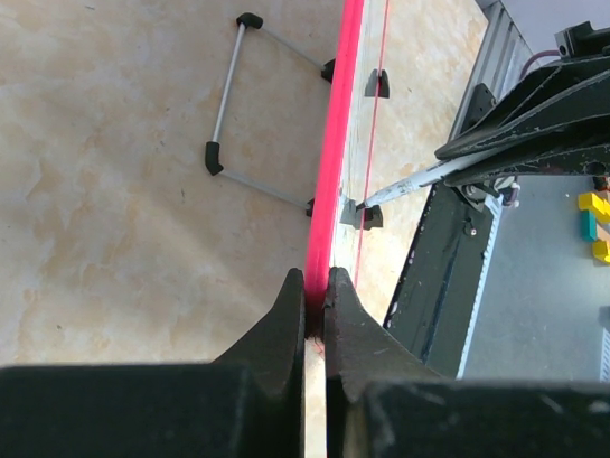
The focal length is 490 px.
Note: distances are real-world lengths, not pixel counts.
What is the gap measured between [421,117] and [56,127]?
16.12 inches

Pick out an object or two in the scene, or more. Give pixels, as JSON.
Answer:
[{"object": "wire stand", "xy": [230, 81]}]

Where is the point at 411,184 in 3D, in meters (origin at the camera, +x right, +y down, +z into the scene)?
(0.063, -0.027, 0.286)

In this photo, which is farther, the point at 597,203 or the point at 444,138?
the point at 597,203

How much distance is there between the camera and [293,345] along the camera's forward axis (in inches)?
3.45

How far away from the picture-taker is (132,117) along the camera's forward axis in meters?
0.346

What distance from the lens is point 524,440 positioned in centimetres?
3.1

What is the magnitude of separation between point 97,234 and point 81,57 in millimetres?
122

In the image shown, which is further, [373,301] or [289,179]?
[373,301]

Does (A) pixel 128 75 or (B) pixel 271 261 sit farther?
(B) pixel 271 261

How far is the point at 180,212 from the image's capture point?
35.7cm

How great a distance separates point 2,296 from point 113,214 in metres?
0.080

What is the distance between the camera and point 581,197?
84.0 centimetres

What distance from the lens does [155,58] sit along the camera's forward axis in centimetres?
36.4

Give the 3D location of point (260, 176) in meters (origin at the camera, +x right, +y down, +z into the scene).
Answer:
(-0.037, -0.044, 0.407)

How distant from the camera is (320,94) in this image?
473 millimetres

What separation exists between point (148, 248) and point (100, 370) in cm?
31.6

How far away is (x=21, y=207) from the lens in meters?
0.291
